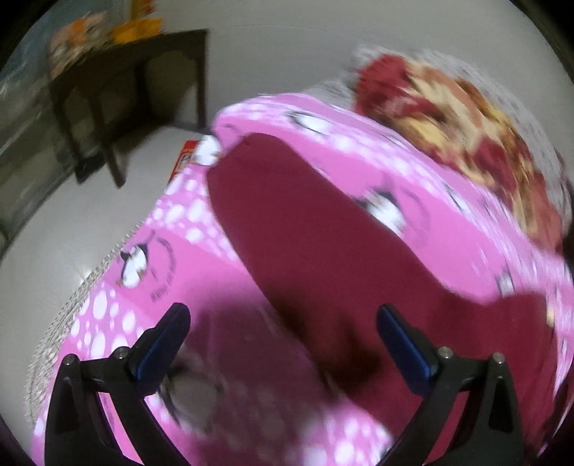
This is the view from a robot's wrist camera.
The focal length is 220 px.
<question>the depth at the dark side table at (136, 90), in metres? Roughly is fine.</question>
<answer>1.24 m</answer>
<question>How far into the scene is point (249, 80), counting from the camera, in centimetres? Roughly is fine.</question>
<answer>109 cm</answer>
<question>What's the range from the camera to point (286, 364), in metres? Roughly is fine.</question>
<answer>0.14 m</answer>
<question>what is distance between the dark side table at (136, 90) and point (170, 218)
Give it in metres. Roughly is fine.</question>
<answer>2.02 m</answer>
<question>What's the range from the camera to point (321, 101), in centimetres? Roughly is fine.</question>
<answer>30 cm</answer>
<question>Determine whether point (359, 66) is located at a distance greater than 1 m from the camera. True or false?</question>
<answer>false</answer>
